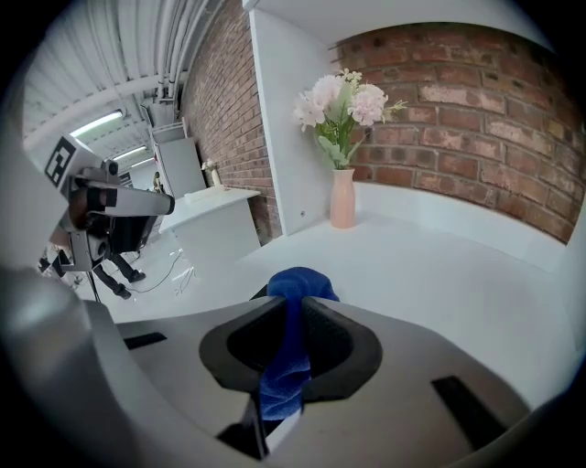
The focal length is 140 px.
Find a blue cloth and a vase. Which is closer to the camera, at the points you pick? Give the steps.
Blue cloth: pixel (296, 280), depth ≈ 12.0 cm
Vase: pixel (342, 207), depth ≈ 28.8 cm
Depths: 12.0 < 28.8
Closer to the camera: blue cloth
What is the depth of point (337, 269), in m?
0.206
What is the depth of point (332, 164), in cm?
25.8
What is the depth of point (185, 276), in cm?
132.3
